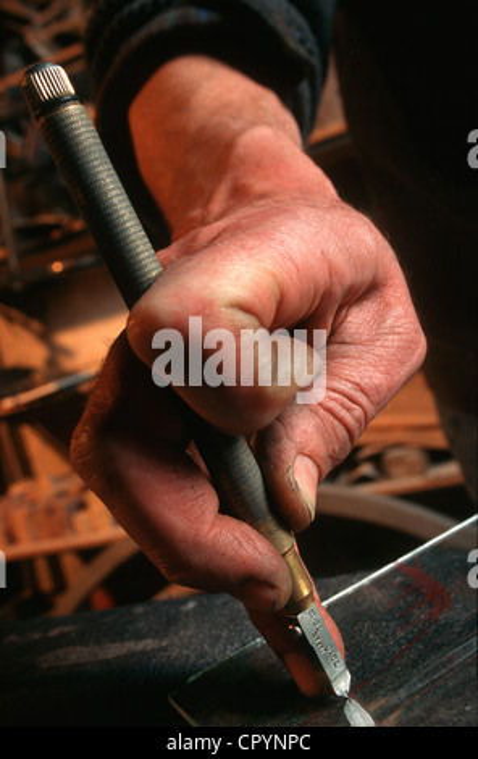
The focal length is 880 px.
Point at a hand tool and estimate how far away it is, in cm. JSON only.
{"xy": [133, 281], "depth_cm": 20.0}
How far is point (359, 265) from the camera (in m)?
0.238
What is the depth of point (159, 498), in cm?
21.1
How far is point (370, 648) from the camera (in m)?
0.280
